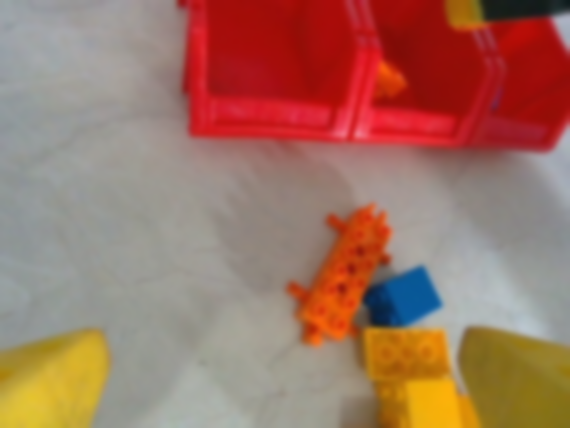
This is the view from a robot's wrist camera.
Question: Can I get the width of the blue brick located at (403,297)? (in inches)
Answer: 1.3in

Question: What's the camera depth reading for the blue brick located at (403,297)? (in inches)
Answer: 9.3in

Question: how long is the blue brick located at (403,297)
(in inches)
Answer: 1.9in

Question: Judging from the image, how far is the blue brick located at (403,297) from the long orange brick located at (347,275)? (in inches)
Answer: 1.6in

